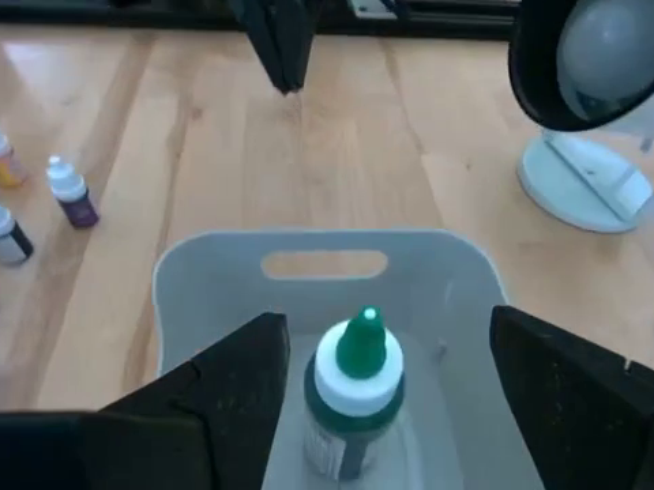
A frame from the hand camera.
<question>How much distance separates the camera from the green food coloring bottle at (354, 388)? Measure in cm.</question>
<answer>It's 12.8 centimeters away.</answer>
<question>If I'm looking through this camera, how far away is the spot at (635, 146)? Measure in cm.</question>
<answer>Somewhere near 38.3 centimeters.</answer>
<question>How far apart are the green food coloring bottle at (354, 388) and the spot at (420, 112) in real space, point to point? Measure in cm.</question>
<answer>Approximately 32.5 centimeters.</answer>
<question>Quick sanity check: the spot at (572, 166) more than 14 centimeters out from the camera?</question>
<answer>Yep</answer>
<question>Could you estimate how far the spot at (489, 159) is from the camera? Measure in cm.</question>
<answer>Looks like 36.0 centimeters.</answer>
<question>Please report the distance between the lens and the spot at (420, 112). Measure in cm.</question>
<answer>About 39.9 centimeters.</answer>
